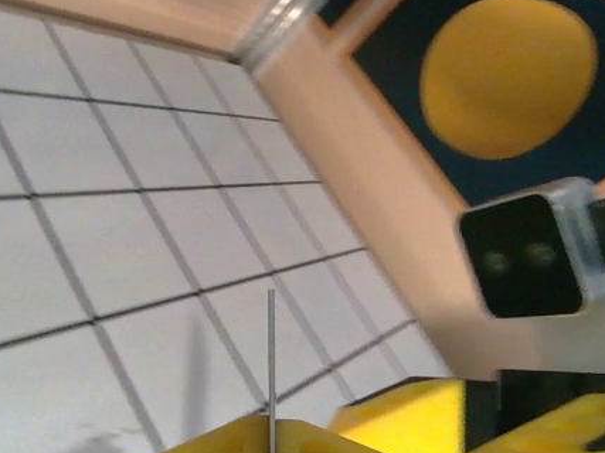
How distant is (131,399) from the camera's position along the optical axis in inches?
13.00

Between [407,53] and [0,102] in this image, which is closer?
[0,102]

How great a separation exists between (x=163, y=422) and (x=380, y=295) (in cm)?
34.8

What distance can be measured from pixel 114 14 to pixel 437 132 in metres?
0.392

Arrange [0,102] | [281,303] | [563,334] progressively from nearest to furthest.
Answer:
[563,334] → [0,102] → [281,303]

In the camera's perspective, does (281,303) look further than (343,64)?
No

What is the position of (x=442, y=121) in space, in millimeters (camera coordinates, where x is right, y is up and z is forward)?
(165, 125, 683)

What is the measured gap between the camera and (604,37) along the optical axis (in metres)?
0.594

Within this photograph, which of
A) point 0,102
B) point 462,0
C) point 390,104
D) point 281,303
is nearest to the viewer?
point 0,102

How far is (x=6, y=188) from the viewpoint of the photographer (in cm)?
35.9

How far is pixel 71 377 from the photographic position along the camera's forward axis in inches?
12.27

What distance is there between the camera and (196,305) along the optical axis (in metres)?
0.420

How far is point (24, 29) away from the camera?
473mm

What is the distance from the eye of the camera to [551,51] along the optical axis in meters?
0.618

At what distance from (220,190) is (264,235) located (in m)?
0.061

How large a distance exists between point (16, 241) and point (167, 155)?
0.647ft

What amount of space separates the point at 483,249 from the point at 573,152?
1.563 feet

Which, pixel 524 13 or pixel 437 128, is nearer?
pixel 524 13

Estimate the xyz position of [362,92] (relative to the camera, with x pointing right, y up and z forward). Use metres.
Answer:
(0.075, 0.171, 0.730)

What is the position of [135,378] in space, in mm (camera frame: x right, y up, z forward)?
(-105, -96, 342)

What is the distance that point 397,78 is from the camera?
0.707 meters

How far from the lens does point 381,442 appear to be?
16.6 cm

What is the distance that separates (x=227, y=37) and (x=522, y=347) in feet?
1.757
